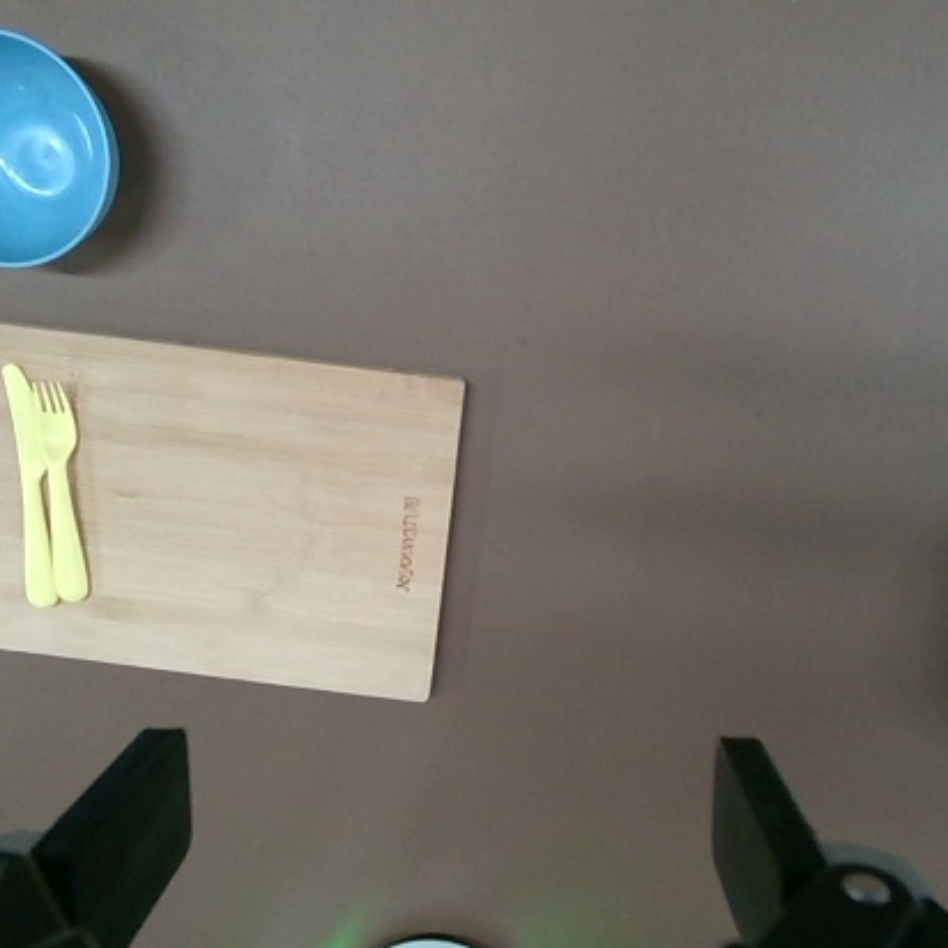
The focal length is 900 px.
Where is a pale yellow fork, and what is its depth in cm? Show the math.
Location: (58, 426)
Opposite edges: (52, 383), (75, 598)
Size in the image = sqrt((75 - 52)^2 + (598 - 383)^2) = 216 px
Physical size: about 15.3 cm
Distance from the camera = focal length * physical size / size in the image = 900 * 15.3 / 216 = 63.8 cm
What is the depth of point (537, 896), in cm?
69.9
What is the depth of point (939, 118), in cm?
56.5
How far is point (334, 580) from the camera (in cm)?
62.9
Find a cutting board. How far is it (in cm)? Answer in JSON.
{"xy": [263, 498], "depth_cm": 61.5}
